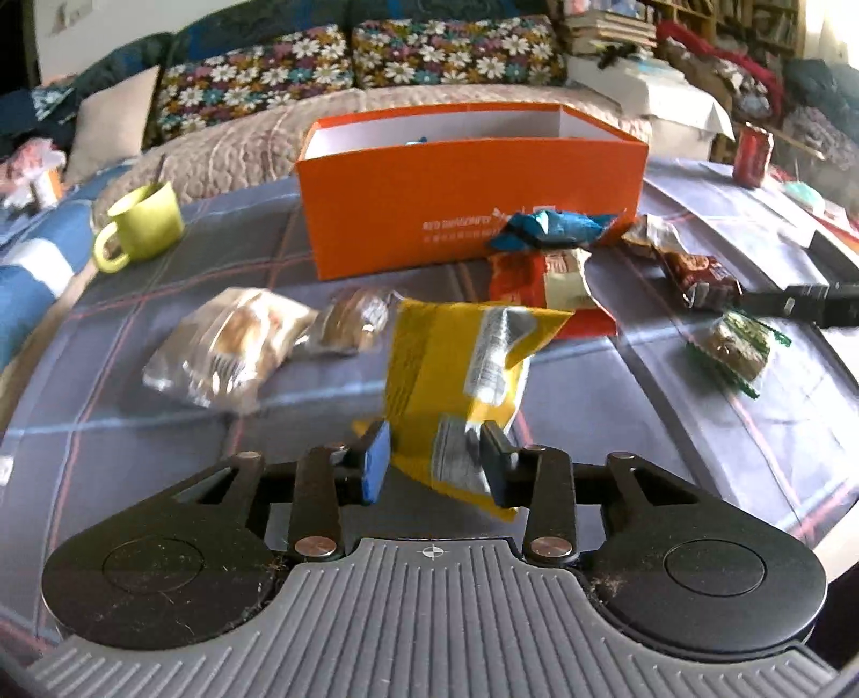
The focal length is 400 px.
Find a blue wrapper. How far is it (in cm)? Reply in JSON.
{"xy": [553, 228], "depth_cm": 26.2}
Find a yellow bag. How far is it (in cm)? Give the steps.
Location: (462, 360)
Edges: (435, 489), (486, 304)
Size in the image = √((486 - 435)² + (489 - 304)²) = 192 px
Real size ≈ 7.1 cm
Distance from the camera = focal length × real size / size in the image = 400 × 7.1 / 192 = 14.8 cm
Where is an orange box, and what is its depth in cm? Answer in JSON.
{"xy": [473, 199], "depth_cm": 28.7}
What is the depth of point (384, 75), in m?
1.110
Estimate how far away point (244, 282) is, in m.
0.325
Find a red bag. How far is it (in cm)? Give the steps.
Location: (543, 288)
Edges: (490, 298), (590, 293)
Size in the image = √((590 - 490)² + (298 - 293)²) = 100 px
Real size ≈ 6.6 cm
Distance from the camera = focal length × real size / size in the image = 400 × 6.6 / 100 = 26.4 cm
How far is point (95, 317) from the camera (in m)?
0.306
